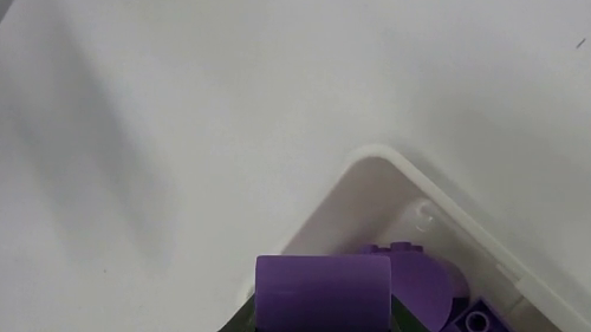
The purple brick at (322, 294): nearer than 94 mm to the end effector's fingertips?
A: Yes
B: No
A
